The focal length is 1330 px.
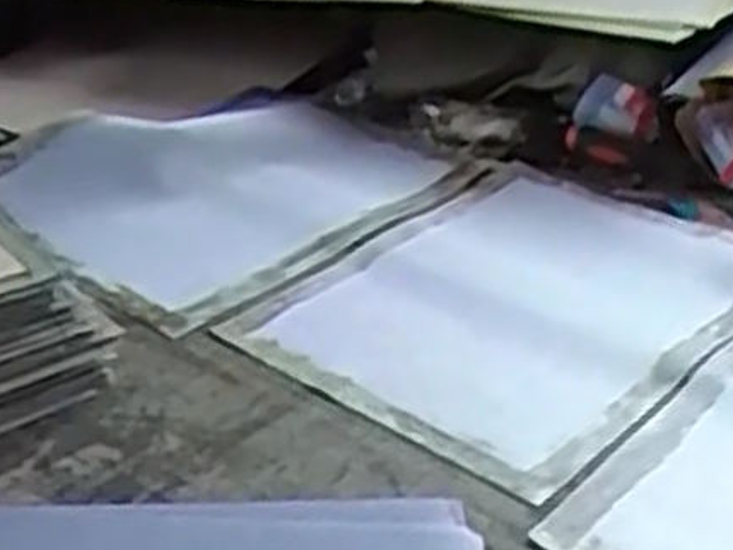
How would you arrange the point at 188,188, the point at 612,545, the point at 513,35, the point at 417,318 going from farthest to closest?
the point at 513,35 > the point at 188,188 > the point at 417,318 > the point at 612,545

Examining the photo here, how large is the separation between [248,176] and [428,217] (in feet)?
0.468

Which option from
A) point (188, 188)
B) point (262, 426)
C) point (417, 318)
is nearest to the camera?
point (262, 426)

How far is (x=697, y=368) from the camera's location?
827 millimetres

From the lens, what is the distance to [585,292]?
0.880 m

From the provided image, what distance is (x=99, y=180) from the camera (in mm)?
976

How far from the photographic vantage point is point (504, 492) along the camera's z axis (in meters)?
0.725

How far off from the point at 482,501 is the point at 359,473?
0.071 metres

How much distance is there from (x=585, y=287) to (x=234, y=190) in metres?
0.290

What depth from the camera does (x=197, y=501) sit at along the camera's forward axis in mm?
714

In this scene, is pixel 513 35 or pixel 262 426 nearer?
pixel 262 426

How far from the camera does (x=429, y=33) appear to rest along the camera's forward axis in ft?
3.681

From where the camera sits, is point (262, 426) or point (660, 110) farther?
point (660, 110)

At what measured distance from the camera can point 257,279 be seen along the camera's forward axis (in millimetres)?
919

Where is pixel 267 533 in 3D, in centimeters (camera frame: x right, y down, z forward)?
(-5.0, 13.2, 68.2)

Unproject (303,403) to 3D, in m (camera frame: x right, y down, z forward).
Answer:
(-0.037, 0.077, 0.794)

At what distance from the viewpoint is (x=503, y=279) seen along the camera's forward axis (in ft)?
2.950

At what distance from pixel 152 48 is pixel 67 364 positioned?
50.5cm

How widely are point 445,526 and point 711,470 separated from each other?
0.165 metres

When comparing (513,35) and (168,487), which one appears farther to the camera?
(513,35)

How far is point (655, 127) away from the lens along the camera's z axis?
1091mm

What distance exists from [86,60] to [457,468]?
66.3 cm

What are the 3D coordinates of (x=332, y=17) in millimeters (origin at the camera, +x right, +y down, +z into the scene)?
(-30, -225, 1165)
